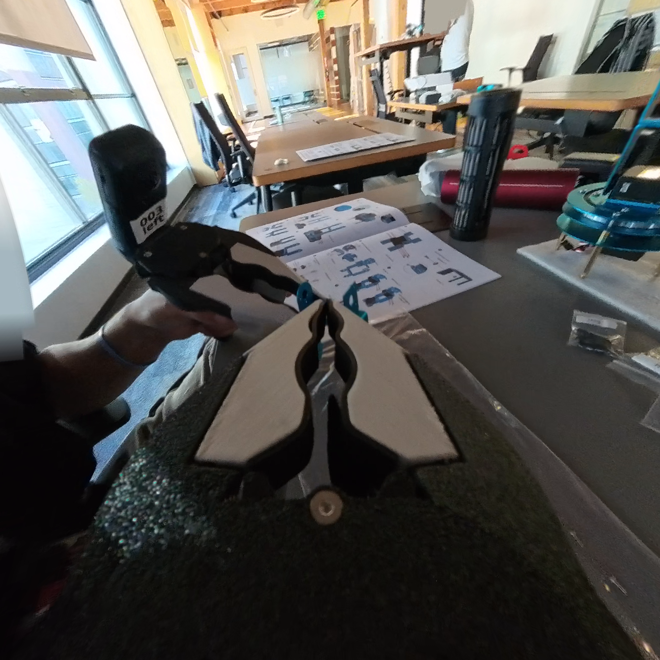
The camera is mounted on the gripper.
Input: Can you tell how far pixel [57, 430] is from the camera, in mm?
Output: approx. 291mm
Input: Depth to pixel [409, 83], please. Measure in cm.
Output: approx. 264.4cm
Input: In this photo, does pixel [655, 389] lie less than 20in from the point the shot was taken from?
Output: yes
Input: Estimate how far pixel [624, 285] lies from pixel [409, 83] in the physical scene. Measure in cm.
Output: approx. 330.4cm
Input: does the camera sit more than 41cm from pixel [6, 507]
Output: no
